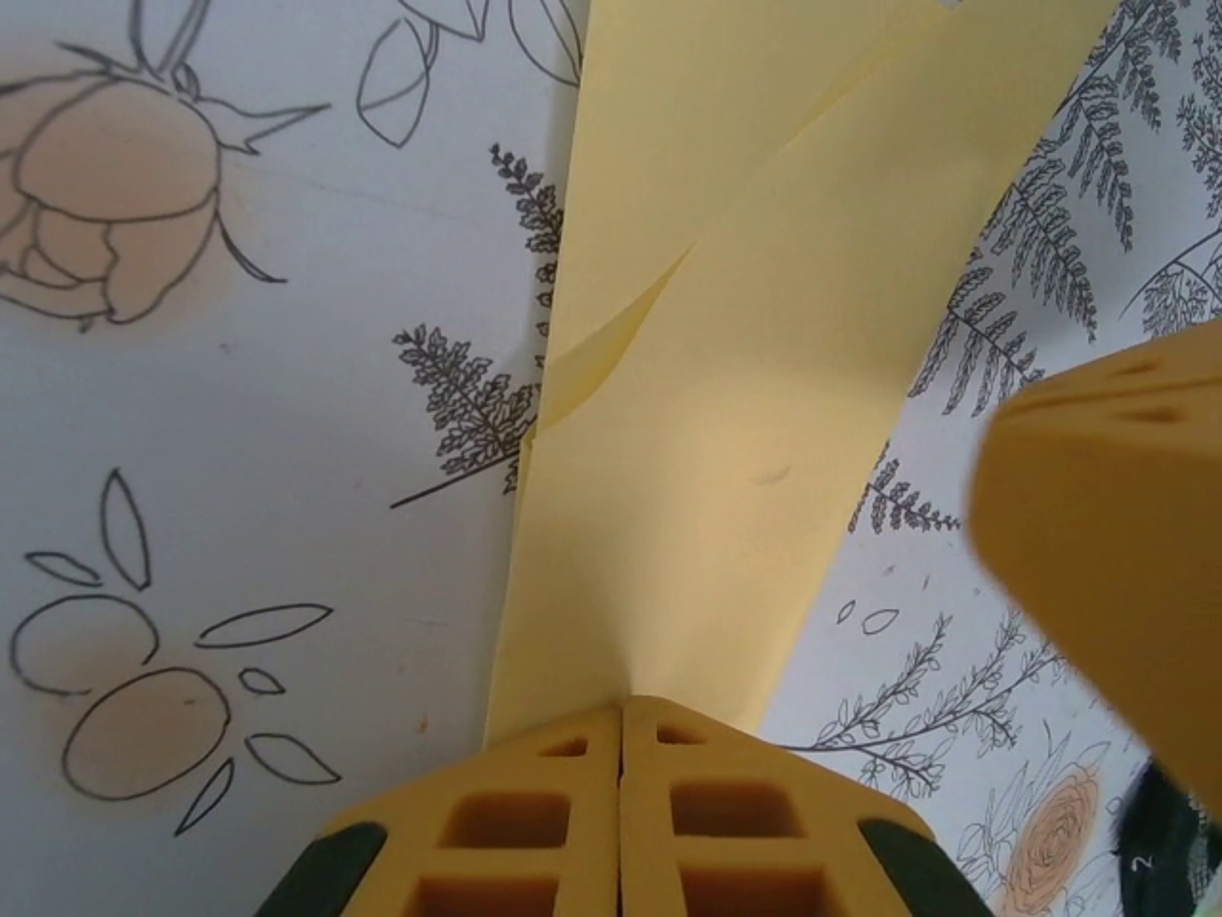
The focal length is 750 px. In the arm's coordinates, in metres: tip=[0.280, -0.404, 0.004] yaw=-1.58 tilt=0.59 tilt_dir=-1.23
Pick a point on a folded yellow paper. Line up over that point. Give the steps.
Folded yellow paper: pixel (745, 402)
Where the gripper would land: (614, 735)
Error right in the image ~ 0.018 m
Error up in the image ~ 0.041 m
Image right, in the arm's axes = (cos(yaw), sin(yaw)) = (cos(-1.58), sin(-1.58)) = (-0.009, -1.000)
Image up, in the arm's axes = (-sin(yaw), cos(yaw)) = (1.000, -0.009)
Move = error right * image right + error up * image up = 0.018 * (-0.009, -1.000) + 0.041 * (1.000, -0.009) = (0.041, -0.018) m
Goal = tip + move = (0.280, -0.404) + (0.041, -0.018) = (0.321, -0.422) m
Length of the move = sqrt(0.041**2 + (-0.018)**2) = 0.045 m
Lined up before moving (within 0.02 m)? 0.045 >= 0.02, so no
